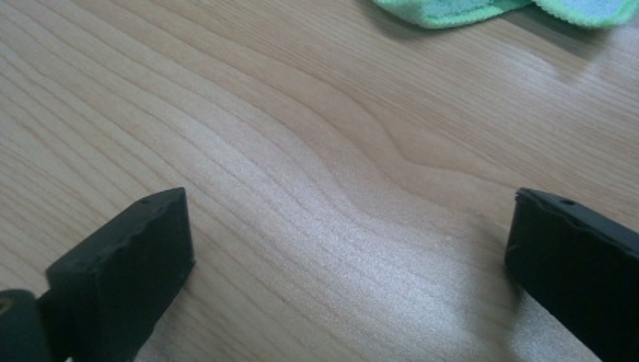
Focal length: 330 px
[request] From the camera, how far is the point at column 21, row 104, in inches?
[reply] 4.9 in
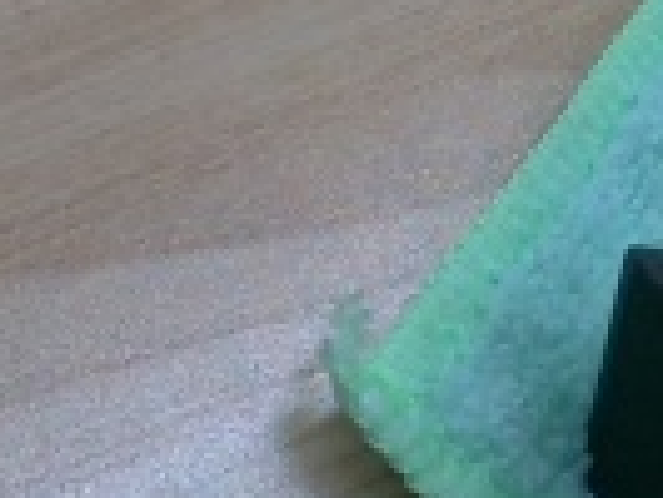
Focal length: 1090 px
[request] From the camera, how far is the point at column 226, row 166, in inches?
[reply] 4.6 in
